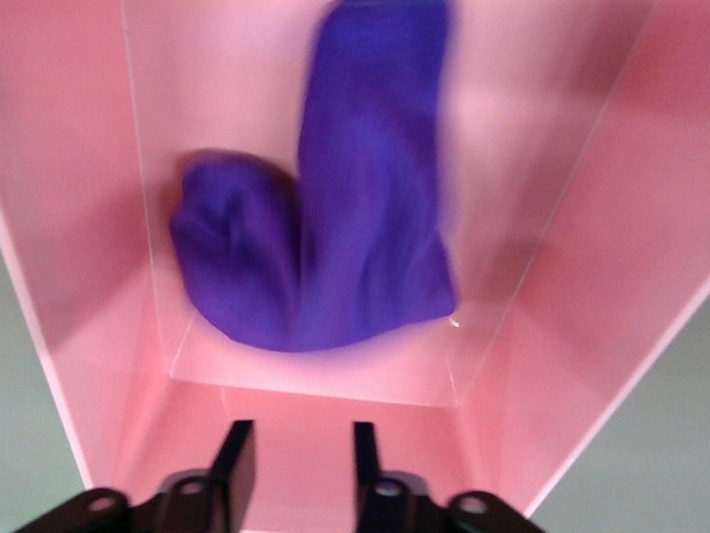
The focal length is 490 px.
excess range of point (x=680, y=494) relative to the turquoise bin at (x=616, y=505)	no turquoise bin in view
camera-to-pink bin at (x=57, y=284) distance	0.189 m
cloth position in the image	(x=336, y=246)
